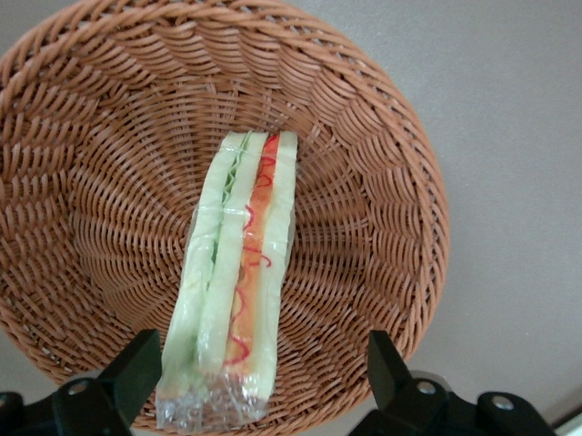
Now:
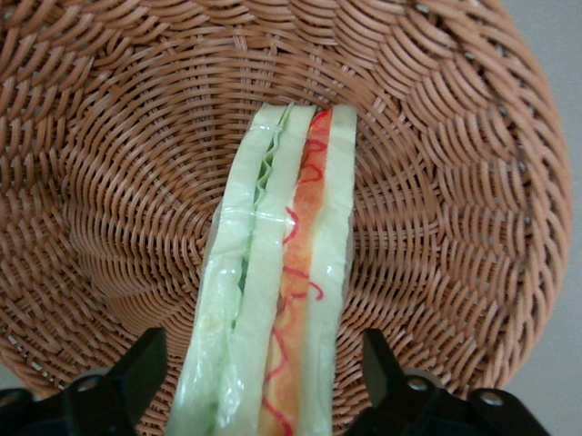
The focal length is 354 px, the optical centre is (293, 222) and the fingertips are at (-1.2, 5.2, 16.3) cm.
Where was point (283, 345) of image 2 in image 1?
[242, 297]
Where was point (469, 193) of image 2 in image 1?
[384, 193]
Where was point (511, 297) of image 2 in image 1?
[417, 268]
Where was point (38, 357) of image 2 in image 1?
[47, 342]
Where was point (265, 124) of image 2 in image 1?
[230, 147]
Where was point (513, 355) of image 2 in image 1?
[423, 313]
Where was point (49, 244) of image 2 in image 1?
[57, 248]
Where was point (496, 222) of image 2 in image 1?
[402, 213]
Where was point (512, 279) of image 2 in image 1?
[416, 254]
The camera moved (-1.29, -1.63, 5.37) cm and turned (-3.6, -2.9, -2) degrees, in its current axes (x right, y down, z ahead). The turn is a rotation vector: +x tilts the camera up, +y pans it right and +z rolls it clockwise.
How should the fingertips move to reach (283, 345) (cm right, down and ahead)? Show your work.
In image 1: (242, 297)
Lens distortion: small
Without the rotation = (242, 297) rotated by (3.6, 2.9, 2) degrees = (258, 272)
Disparity in y = 272 − 345 = -73 px
Pixels from centre = 272 − 222 = 50 px
Depth = (focal length × move down − pixels from centre × move ahead) ÷ disparity = (354 × (-1.63) − 50 × 5.37) ÷ (-73) = (-577.02 − 268.5) ÷ (-73) = -845.52 ÷ (-73) = 11.6 cm
Right of the camera = (x − centre x) × depth ÷ focal length = (283 − 293) × 11.6 ÷ 354 = -0.3 cm
Down from the camera = (y − centre y) × depth ÷ focal length = (345 − 222) × 11.6 ÷ 354 = 4.0 cm
Offset = (right, down, depth) − fingertips = (-0.3, 4.0, 11.6) − (-1.2, 5.2, 16.3) = (0.9, -1.2, -4.7) cm
Between the fingers? no
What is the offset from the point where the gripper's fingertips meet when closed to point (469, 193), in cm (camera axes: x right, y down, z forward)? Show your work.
In image 1: (384, 193)
Lens distortion: small
Without the rotation = (384, 193) rotated by (3.6, 2.9, 2) degrees = (405, 173)
Disparity in x = 405 − 469 = -64 px
Pixels from centre = 405 − 293 = 112 px
Depth = (focal length × move right − pixels from centre × move ahead) ÷ disparity = (354 × (-1.29) − 112 × 5.37) ÷ (-64) = (-456.66 − 601.44) ÷ (-64) = -1058.1 ÷ (-64) = 16.5 cm
Right of the camera = (x − centre x) × depth ÷ focal length = (469 − 293) × 16.5 ÷ 354 = 8.2 cm
Down from the camera = (y − centre y) × depth ÷ focal length = (193 − 222) × 16.5 ÷ 354 = -1.4 cm
Offset = (right, down, depth) − fingertips = (8.2, -1.4, 16.5) − (-1.2, 5.2, 16.3) = (9.4, -6.6, 0.2) cm
Between the fingers? no
